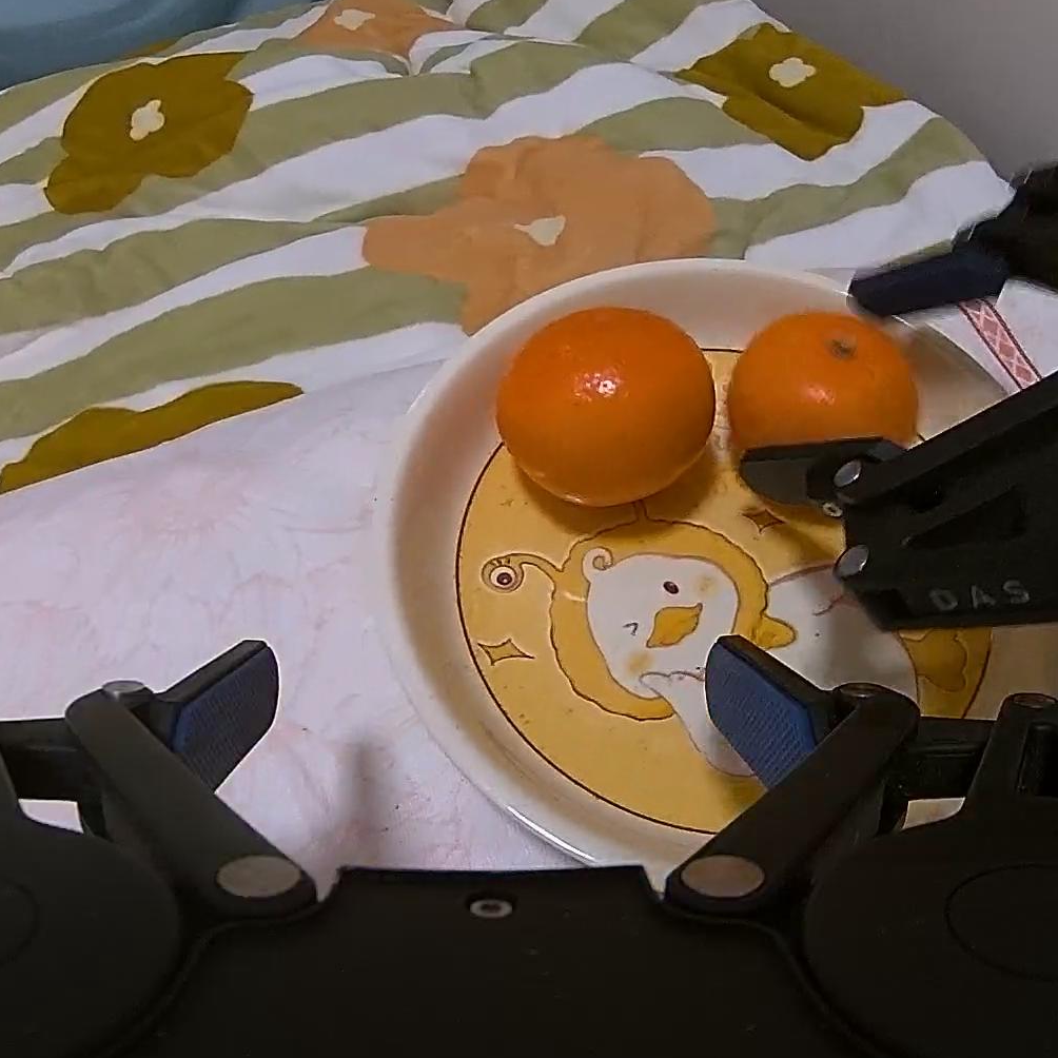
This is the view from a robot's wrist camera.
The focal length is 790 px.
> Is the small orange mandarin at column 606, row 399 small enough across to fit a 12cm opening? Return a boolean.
true
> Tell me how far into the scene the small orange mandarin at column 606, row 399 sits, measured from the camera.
7.9in
